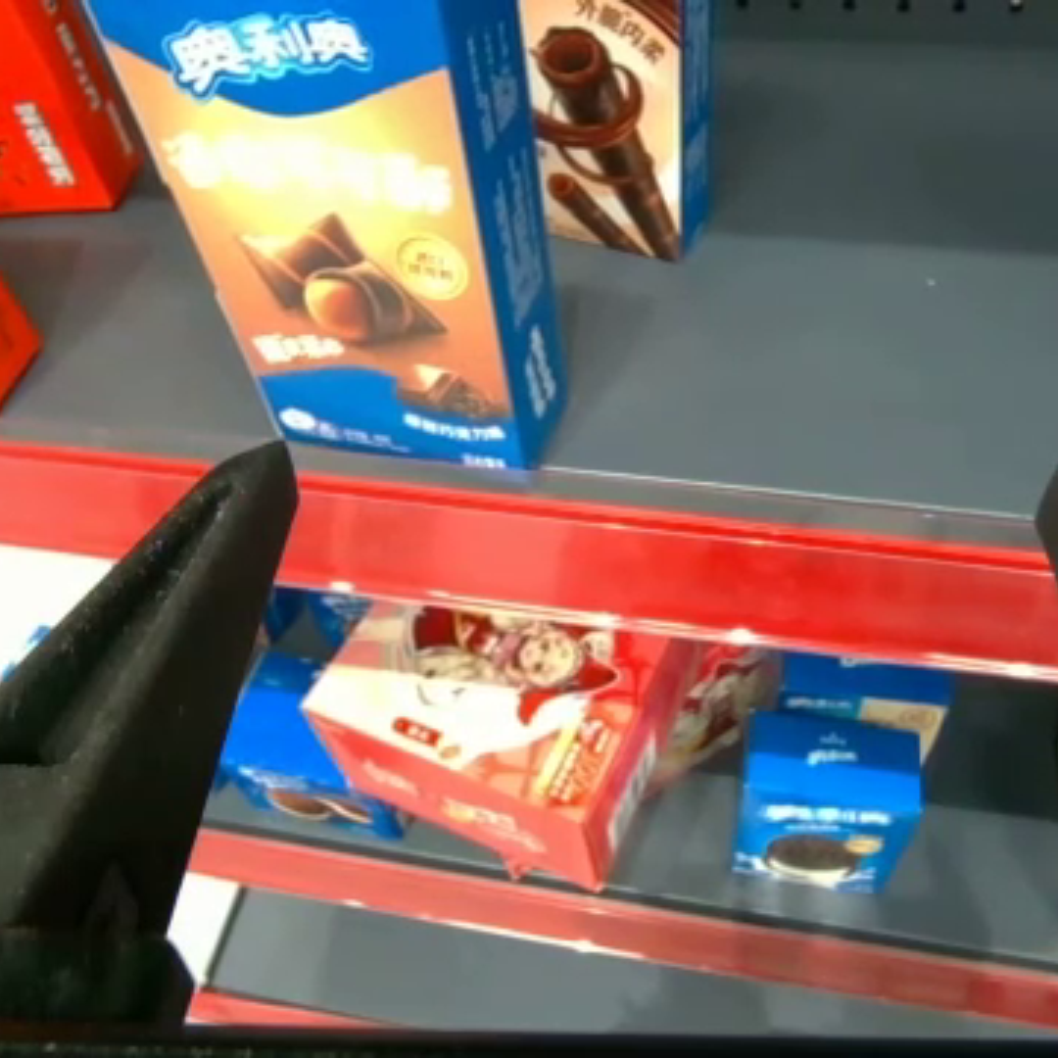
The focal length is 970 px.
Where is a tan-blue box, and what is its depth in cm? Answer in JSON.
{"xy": [371, 218], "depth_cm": 22.4}
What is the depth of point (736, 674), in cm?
58.1
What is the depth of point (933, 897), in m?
0.595
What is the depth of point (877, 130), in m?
0.392
